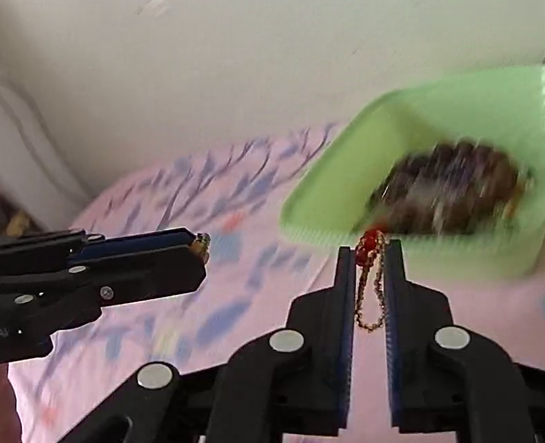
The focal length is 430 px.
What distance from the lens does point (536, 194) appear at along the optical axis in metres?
0.221

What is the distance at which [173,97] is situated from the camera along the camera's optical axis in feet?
1.765

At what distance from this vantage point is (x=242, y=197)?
0.452m

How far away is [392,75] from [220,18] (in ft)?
0.622

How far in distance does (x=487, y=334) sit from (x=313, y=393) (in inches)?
5.95

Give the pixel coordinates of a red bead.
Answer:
[369, 279]

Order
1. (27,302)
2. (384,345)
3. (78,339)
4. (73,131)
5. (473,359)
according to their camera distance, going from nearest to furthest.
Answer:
(473,359)
(27,302)
(384,345)
(78,339)
(73,131)

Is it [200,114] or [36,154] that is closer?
[200,114]

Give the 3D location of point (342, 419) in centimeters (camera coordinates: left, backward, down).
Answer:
(-1.1, -7.4, 3.8)

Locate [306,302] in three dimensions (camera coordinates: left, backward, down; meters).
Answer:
(-0.008, -0.100, 0.019)

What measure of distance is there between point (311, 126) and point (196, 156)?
209mm

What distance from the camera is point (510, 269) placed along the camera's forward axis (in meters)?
0.188

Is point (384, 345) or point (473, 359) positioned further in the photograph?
point (384, 345)

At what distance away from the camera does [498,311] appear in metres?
0.194

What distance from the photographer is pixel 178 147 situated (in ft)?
2.023

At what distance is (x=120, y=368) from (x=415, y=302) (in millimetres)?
331

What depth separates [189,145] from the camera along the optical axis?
0.601 m

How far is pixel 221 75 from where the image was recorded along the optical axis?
1.527 feet
